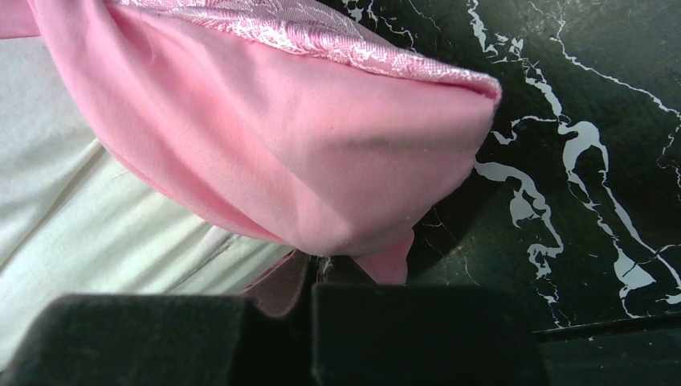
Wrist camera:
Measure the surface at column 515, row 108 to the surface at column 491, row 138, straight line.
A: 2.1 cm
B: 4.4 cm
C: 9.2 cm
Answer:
A
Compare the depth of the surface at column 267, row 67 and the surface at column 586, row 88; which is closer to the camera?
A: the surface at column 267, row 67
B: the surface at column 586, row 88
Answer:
A
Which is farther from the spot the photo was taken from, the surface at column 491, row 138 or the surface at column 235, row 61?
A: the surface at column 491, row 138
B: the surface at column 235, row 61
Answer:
A
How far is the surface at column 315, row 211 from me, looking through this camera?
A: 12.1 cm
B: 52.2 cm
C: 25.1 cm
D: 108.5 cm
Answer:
A
